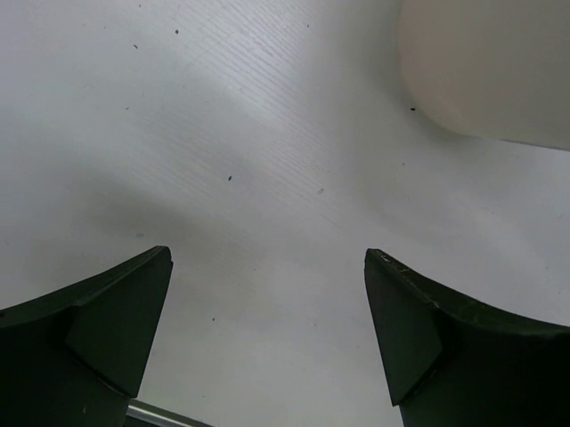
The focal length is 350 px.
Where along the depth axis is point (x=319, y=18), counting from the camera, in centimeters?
25 centimeters.
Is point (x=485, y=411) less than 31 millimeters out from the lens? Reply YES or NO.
NO.
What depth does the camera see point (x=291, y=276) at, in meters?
0.30 meters.
